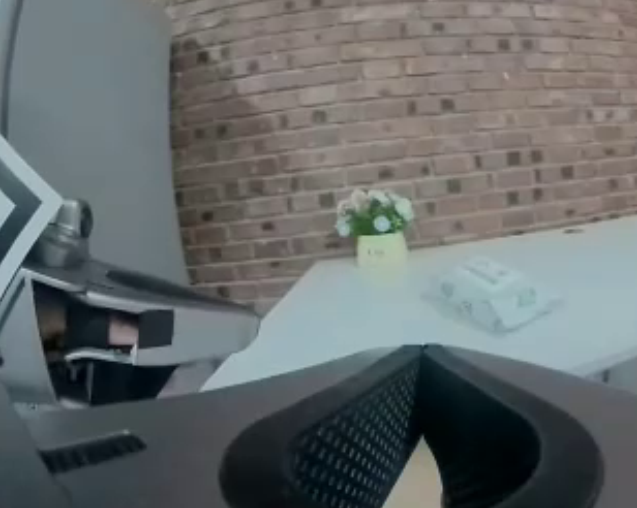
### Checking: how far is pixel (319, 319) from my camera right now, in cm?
52.7 centimeters

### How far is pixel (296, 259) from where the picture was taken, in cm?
92.4 centimeters

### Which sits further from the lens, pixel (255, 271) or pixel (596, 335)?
Pixel (255, 271)

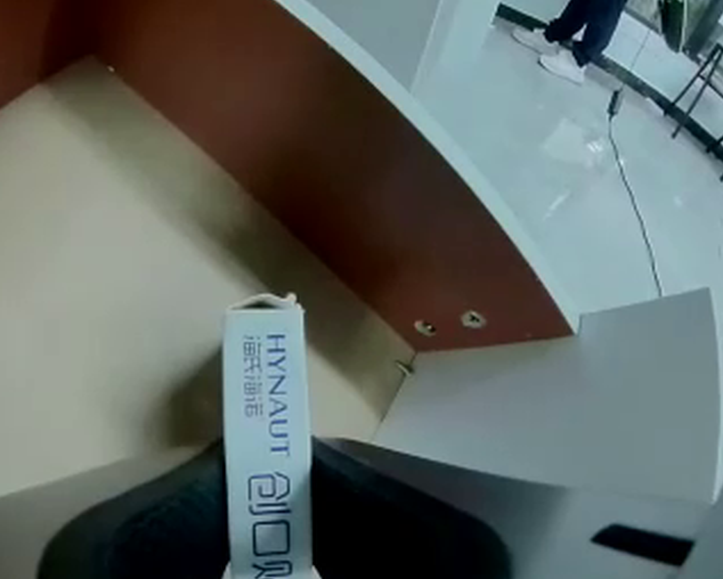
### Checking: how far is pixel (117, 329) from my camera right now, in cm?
13.1 centimeters

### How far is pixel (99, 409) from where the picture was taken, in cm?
12.0 centimeters

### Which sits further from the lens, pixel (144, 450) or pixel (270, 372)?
Pixel (144, 450)

